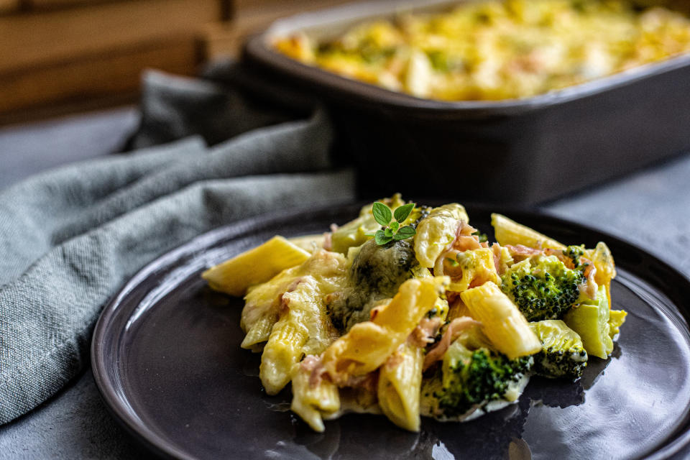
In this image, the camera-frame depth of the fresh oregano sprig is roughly 41.7 centimeters.
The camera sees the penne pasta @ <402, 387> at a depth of 37.1 centimeters.
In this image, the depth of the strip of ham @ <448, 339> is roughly 38.7 centimeters.
